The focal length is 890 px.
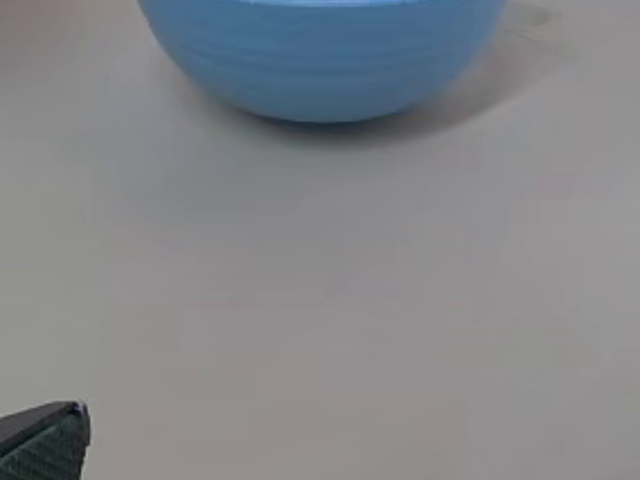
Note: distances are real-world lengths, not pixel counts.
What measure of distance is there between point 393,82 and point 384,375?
0.324ft

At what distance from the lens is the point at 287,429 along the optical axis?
187 millimetres

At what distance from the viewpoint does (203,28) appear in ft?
0.847

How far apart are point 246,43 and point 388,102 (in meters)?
0.046

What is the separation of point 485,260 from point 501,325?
2.6cm

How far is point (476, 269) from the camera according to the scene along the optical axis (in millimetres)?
237

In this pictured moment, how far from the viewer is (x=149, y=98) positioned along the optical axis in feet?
1.016

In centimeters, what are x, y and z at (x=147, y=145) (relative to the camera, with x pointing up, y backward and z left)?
(2.9, -28.3, 5.4)

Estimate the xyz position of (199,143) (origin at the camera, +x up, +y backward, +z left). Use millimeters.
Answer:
(30, -284, 38)

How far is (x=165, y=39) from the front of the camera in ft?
0.910

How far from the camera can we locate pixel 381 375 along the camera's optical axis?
0.203 meters

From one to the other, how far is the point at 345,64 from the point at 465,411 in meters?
0.111

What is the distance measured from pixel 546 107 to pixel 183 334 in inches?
6.41

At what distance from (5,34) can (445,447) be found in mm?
254

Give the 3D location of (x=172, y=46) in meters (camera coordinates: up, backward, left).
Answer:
(0.058, -0.277, 0.045)

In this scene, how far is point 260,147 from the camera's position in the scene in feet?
0.930

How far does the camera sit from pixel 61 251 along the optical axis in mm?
237

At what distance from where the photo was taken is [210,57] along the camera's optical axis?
0.266 metres
